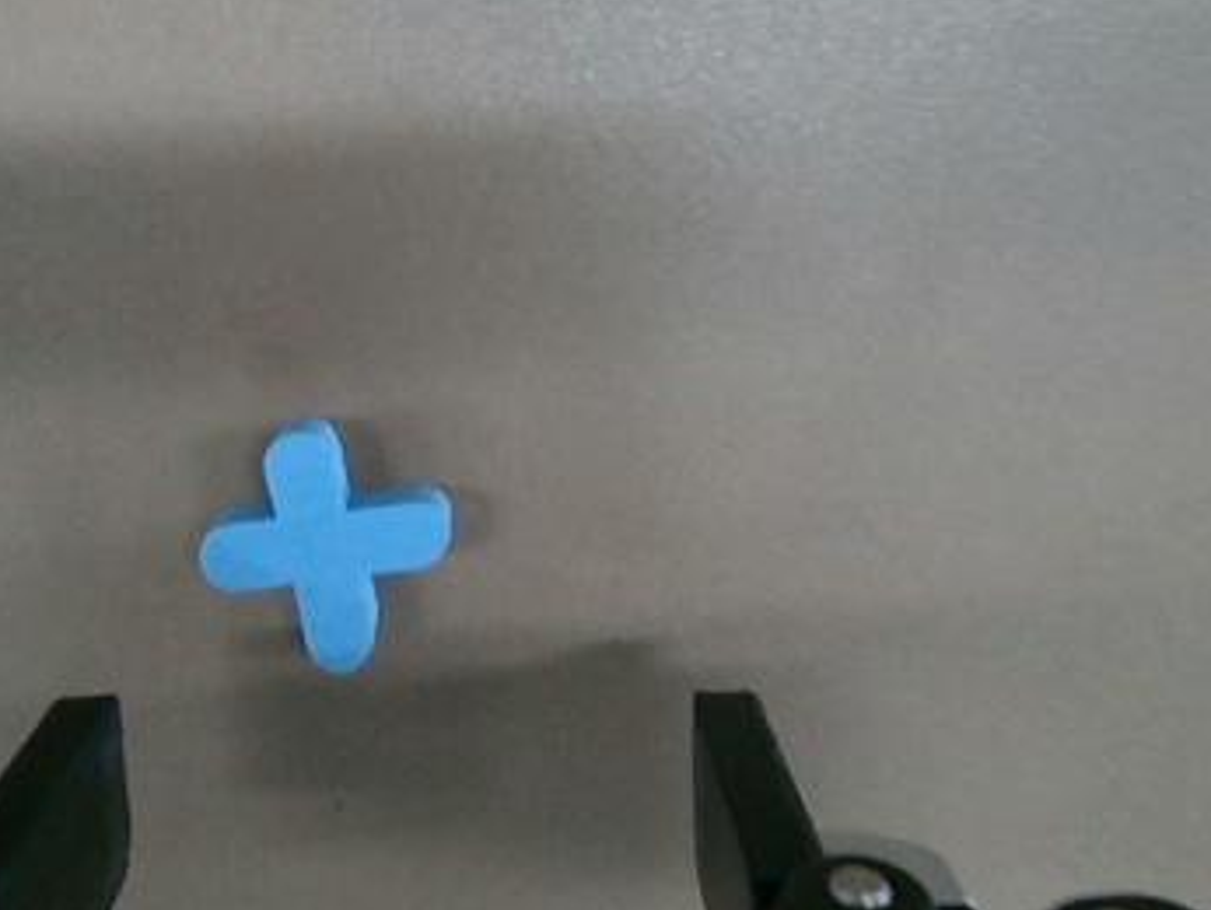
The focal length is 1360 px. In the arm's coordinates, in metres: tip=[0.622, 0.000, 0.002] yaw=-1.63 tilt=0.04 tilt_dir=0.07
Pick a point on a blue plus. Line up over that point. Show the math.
Blue plus: at (327, 537)
Going straight down, the gripper lands at: (408, 722)
Offset right in the image ≈ -0.010 m
Offset up in the image ≈ 0.026 m
Image right, in the arm's axes = (cos(yaw), sin(yaw)) = (cos(-1.63), sin(-1.63)) = (-0.059, -0.998)
Image up, in the arm's axes = (-sin(yaw), cos(yaw)) = (0.998, -0.059)
Move = offset right × image right + offset up × image up = -0.010 × (-0.059, -0.998) + 0.026 × (0.998, -0.059) = (0.027, 0.008) m
Goal = tip + move = (0.622, 0.000) + (0.027, 0.008) = (0.649, 0.008) m
Distance to move = √(0.027² + 0.008²) = 0.028 m
Lined up before the move (within 0.02 m)? 0.028 ≥ 0.02, so no
